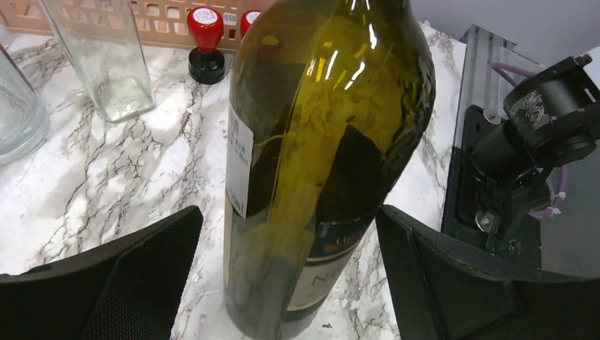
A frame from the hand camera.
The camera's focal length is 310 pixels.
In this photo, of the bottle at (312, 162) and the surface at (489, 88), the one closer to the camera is the bottle at (312, 162).
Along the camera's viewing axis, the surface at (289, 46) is 8.8 centimeters out.
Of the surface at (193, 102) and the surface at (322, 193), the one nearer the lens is the surface at (322, 193).
